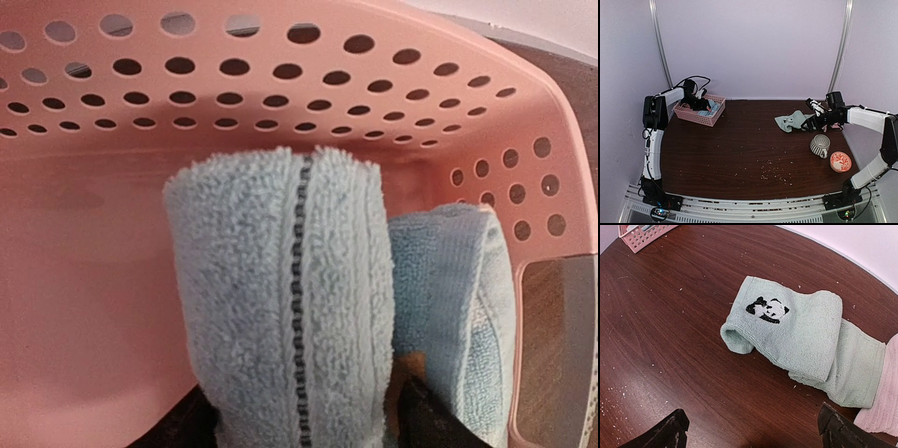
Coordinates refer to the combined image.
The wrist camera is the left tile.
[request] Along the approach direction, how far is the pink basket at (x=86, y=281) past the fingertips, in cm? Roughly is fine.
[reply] 2
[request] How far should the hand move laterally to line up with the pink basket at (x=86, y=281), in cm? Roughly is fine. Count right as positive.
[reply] -9
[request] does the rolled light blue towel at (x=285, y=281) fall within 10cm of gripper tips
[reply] Yes.
